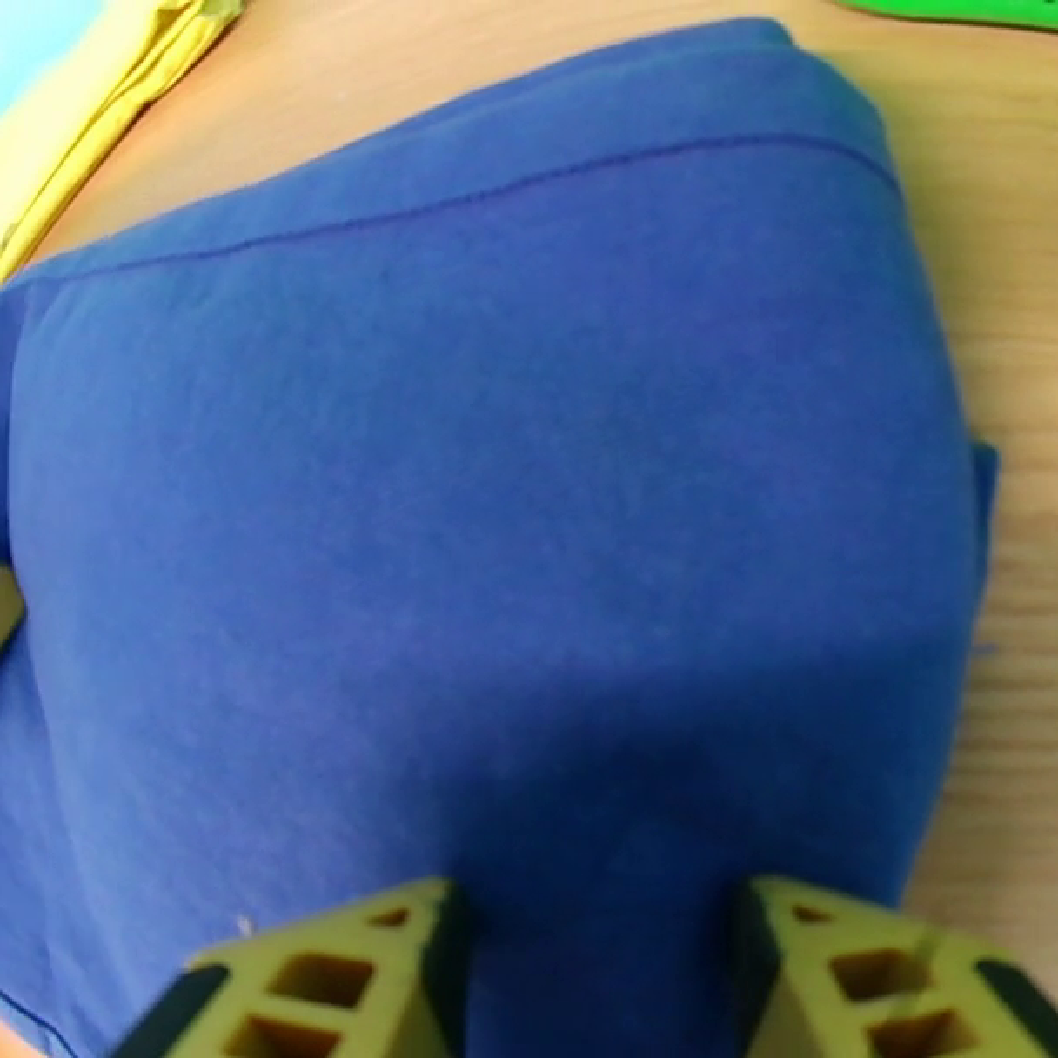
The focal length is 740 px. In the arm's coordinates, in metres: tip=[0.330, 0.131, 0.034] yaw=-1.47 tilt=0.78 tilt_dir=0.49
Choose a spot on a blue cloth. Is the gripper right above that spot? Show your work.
Blue cloth: at (460, 522)
Where the gripper would land: (634, 900)
Gap right in the picture ~ -0.024 m
Gap up in the picture ~ 0.057 m
Picture right, in the arm's axes = (cos(yaw), sin(yaw)) = (cos(-1.47), sin(-1.47)) = (0.101, -0.995)
Picture up, in the arm's axes = (-sin(yaw), cos(yaw)) = (0.995, 0.101)
Move = gap right * picture right + gap up * picture up = -0.024 * (0.101, -0.995) + 0.057 * (0.995, 0.101) = (0.054, 0.030) m
Target = tip + move = (0.330, 0.131) + (0.054, 0.030) = (0.384, 0.161) m
Length of the move = sqrt(0.054**2 + 0.030**2) = 0.062 m
Lined up (within 0.02 m)? 0.062 >= 0.02, so no
